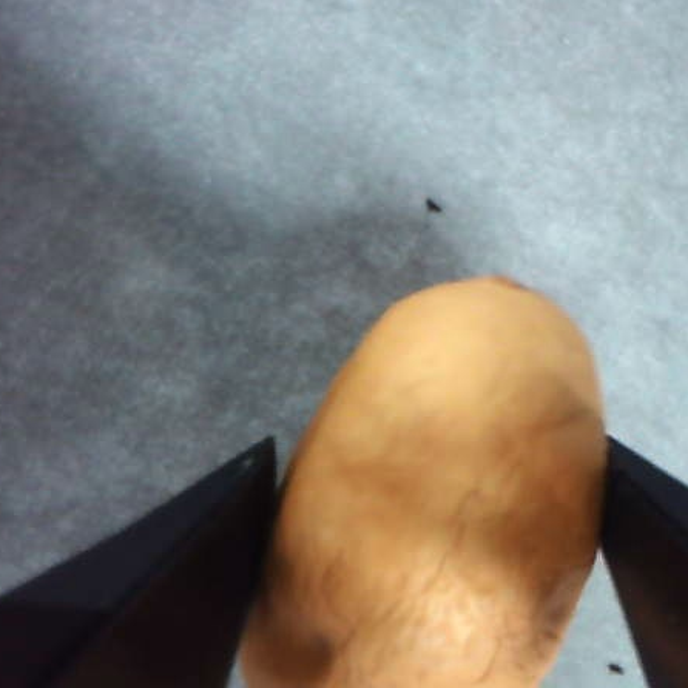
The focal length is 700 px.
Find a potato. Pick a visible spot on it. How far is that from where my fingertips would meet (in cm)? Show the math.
Where the fingertips would meet: pixel (432, 460), depth ≈ 13.3 cm
Potato: pixel (432, 553), depth ≈ 9.3 cm
Ahead = object depth − fingertip depth = 9.3 − 13.3 = -4.0 cm
Right of the fingertips ≈ 0.0 cm
Down from the fingertips ≈ 0.4 cm
Total distance = √(ahead² + right² + down²) = √((-4.0)² + 0.0² + 0.4²) = 4.0 cm
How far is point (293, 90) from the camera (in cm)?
14.7
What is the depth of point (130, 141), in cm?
14.3
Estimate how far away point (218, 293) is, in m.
0.149
